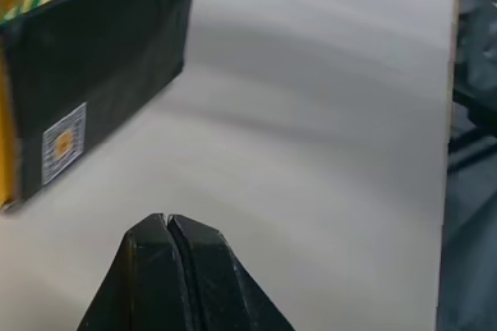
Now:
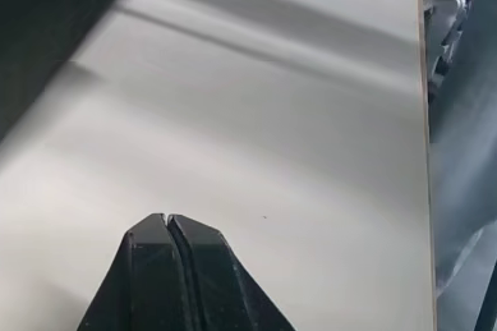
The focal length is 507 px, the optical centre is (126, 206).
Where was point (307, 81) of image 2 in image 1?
[337, 87]
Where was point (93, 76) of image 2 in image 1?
hidden
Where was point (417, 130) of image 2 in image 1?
[437, 136]
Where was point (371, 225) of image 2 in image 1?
[387, 219]
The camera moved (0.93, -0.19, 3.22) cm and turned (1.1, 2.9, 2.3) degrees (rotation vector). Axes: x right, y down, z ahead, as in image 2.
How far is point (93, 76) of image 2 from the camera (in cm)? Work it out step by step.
Same point in image 1: hidden, so can't triangulate
Estimated depth ≈ 23.4 cm
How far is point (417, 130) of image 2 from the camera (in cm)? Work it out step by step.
Same point in image 1: (437, 136)
Lens distortion: too large to triangulate
Estimated depth ≈ 24.7 cm
